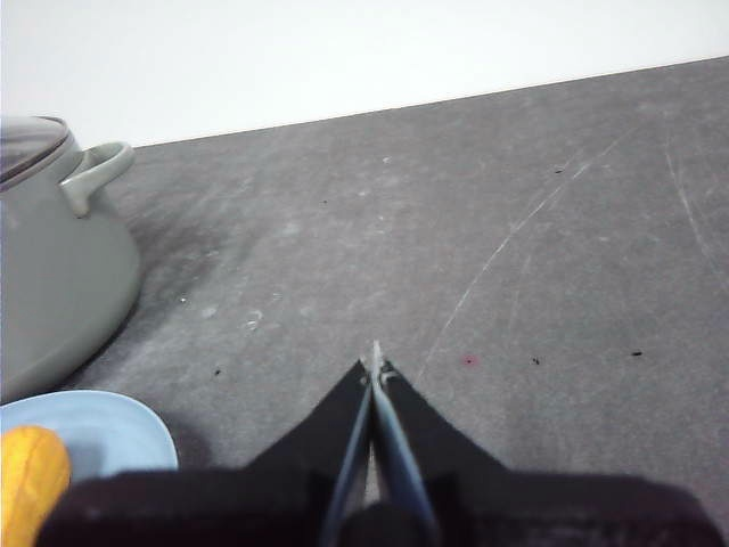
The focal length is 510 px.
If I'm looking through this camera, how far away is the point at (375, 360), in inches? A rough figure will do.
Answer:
5
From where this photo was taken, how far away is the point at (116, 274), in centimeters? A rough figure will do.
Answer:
35
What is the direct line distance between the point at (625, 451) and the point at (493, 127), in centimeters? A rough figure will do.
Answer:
44
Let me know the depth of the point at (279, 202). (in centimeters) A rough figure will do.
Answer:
53
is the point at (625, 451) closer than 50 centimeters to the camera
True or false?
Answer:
True
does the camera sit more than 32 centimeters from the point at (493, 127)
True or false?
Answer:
True
